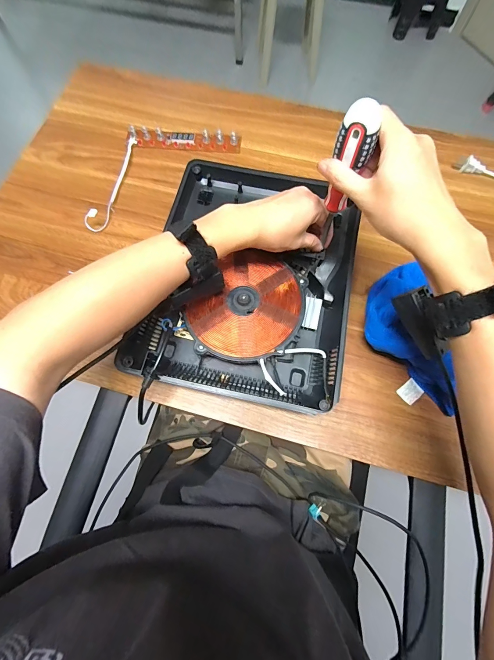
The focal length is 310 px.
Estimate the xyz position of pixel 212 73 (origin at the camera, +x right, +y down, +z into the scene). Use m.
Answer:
(-0.193, -1.453, 1.763)

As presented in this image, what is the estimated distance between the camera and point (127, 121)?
0.606 metres

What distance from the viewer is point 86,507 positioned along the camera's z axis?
1.530ft

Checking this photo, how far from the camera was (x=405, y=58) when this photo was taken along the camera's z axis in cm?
205.6

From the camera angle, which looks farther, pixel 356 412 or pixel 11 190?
pixel 11 190

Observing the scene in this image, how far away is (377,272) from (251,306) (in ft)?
0.705

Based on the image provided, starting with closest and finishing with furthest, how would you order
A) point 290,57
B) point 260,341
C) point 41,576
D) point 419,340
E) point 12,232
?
1. point 41,576
2. point 419,340
3. point 260,341
4. point 12,232
5. point 290,57

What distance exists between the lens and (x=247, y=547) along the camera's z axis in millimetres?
364

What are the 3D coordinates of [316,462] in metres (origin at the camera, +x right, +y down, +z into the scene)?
(0.113, 0.216, 0.508)

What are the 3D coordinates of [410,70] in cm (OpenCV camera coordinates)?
(110.3, -174.5, 209.7)

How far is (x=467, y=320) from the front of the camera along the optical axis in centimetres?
24.3

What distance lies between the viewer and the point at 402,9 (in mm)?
1876

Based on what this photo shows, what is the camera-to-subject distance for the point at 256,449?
0.521 metres

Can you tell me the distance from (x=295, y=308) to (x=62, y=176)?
0.468 meters

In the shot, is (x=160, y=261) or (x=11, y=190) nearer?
(x=160, y=261)

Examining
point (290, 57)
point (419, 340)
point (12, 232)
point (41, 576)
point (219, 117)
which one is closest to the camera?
point (41, 576)

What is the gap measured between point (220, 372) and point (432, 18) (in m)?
2.709

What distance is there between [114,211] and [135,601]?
1.681ft

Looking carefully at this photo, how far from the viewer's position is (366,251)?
49.9cm

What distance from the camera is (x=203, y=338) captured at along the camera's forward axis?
0.394m

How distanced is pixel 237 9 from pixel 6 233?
72.08 inches

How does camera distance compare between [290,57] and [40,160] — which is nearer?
[40,160]

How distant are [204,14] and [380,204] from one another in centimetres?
204.7
